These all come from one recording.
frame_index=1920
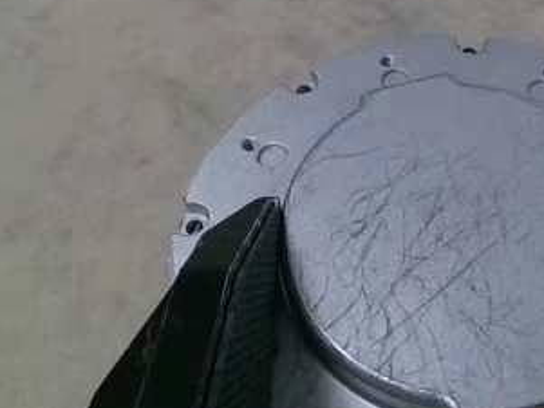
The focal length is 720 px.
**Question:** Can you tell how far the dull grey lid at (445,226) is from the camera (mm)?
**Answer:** 102 millimetres.

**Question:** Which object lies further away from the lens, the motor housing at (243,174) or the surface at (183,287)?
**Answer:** The motor housing at (243,174).

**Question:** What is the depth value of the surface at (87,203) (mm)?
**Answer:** 134 millimetres.

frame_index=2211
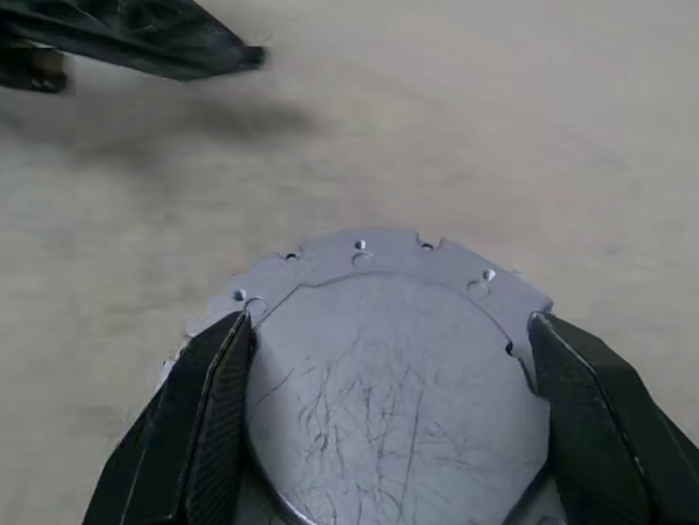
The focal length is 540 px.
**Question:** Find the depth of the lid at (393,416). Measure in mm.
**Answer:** 93 millimetres.

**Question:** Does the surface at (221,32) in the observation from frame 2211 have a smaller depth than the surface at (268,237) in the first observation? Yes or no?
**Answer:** No.

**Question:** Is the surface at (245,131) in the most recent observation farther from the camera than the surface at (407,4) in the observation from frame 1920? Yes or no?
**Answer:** Yes.

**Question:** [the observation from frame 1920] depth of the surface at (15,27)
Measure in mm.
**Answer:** 159 millimetres.

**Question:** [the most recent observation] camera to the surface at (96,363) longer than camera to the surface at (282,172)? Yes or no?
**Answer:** No.

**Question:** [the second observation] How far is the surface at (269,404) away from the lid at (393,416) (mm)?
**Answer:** 22 millimetres.

